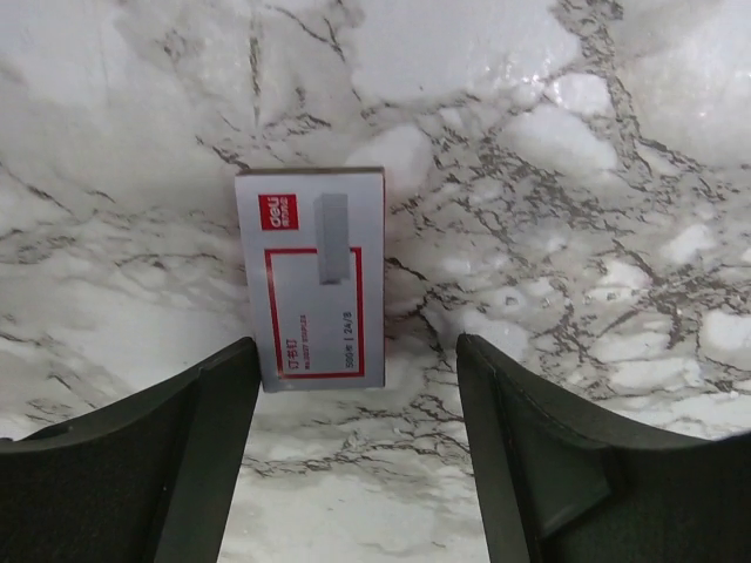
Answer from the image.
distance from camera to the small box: 12.6 cm
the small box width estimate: 3.9 cm
